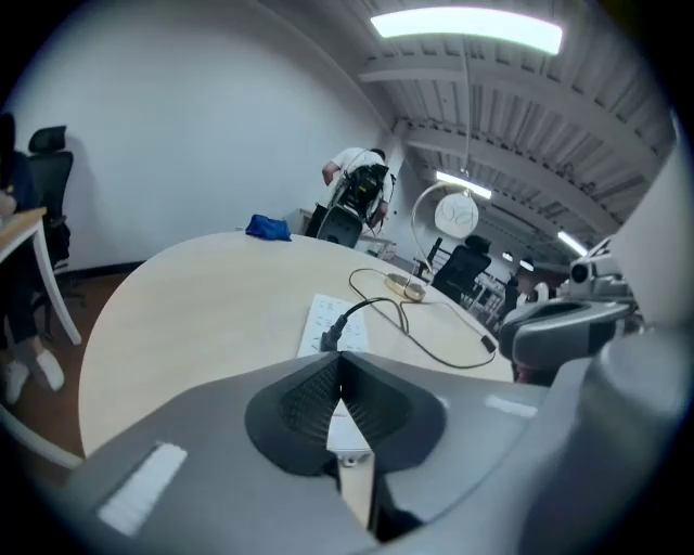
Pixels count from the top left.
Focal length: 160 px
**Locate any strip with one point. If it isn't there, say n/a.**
(321, 314)

